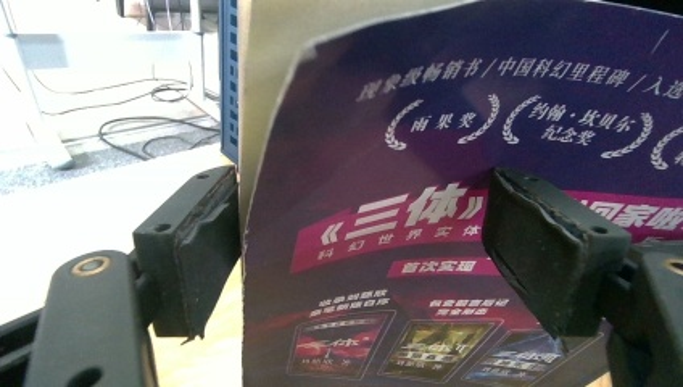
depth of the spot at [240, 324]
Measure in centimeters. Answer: The depth is 27.8 cm.
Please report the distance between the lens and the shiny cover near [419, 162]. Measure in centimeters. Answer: It's about 10.7 cm away.
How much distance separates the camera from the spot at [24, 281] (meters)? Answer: Maybe 0.273 m.
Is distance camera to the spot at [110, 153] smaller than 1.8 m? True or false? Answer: True
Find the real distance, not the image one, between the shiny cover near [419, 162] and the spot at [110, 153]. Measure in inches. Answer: Around 66.2 in, point to point.
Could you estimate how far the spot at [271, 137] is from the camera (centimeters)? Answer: I'd say 8.5 cm.
